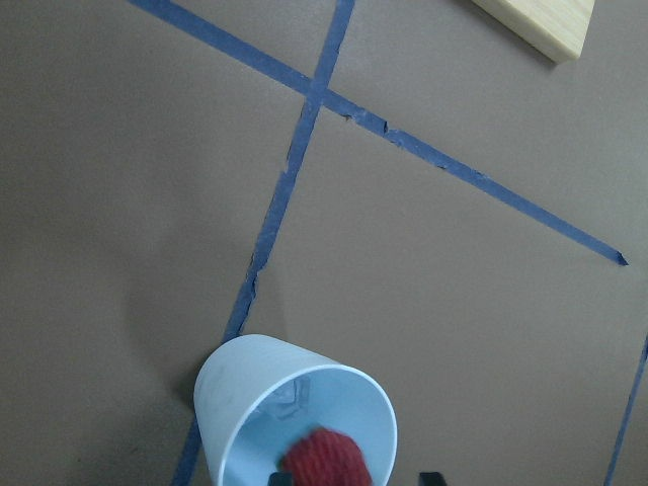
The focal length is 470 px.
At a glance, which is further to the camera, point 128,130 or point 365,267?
point 365,267

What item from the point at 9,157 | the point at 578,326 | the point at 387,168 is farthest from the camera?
the point at 578,326

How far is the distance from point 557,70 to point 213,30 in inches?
9.85

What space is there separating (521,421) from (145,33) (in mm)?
362

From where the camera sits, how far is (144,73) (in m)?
0.215

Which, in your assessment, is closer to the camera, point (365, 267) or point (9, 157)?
point (9, 157)

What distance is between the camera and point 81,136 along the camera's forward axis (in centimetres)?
20.6

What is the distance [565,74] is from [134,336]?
1.109 feet

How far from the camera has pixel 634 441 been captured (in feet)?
1.453

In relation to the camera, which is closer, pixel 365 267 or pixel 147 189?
pixel 147 189

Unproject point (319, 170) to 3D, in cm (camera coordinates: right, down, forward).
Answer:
(-0.3, -4.2, 26.1)

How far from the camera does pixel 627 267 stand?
40.7 centimetres

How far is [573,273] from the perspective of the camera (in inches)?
14.69

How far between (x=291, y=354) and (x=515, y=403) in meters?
0.236

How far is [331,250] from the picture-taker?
0.270m

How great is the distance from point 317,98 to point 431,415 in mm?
219

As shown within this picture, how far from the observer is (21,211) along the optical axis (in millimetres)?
199

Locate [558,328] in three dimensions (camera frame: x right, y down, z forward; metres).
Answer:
(0.185, 0.065, 0.372)

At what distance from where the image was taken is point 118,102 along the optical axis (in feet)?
0.693

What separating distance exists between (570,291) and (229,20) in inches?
12.47

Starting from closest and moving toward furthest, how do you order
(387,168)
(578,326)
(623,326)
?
(387,168)
(578,326)
(623,326)

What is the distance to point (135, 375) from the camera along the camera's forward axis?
22.7 centimetres

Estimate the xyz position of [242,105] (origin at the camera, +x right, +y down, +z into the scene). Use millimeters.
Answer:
(-41, -70, 237)
